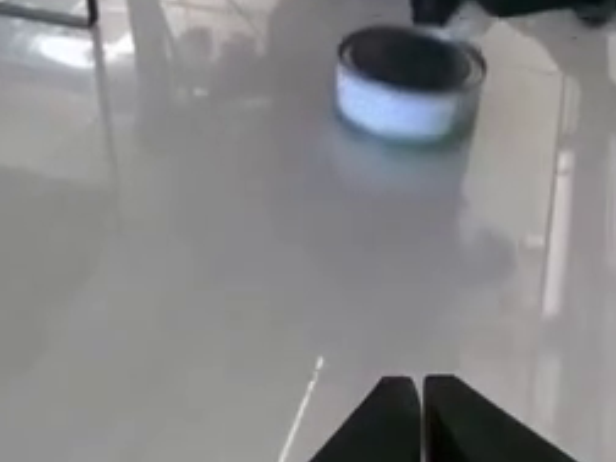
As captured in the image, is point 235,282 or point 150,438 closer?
point 150,438

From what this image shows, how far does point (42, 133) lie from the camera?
43.9cm

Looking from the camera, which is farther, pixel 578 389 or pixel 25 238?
pixel 25 238

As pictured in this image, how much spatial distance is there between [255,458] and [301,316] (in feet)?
0.24

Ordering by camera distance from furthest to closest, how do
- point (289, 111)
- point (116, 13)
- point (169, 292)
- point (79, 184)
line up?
point (116, 13) > point (289, 111) > point (79, 184) > point (169, 292)

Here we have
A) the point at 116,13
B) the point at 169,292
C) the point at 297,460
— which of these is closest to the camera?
the point at 297,460

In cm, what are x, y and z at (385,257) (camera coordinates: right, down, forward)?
(3.6, 1.3, 36.9)

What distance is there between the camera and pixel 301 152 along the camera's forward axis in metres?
0.43

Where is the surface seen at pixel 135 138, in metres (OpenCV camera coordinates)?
(-0.093, -0.050, 0.438)

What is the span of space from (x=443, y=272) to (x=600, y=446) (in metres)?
0.11

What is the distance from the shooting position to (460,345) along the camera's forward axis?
327 millimetres

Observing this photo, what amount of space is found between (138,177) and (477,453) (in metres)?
0.35

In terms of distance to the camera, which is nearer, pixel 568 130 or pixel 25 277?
pixel 25 277

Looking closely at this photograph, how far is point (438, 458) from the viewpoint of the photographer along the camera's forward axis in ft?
0.28

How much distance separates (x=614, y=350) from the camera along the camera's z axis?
32.7cm

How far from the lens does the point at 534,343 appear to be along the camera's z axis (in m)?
0.33

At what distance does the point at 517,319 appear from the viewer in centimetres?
34.1

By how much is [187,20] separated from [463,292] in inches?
12.06

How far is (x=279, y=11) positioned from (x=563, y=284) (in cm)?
31.2

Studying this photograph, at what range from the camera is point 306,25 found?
0.56 meters

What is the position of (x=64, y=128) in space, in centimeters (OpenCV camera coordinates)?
(-13.3, -5.6, 44.4)

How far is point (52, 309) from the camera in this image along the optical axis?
1.098ft

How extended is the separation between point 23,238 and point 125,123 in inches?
4.16
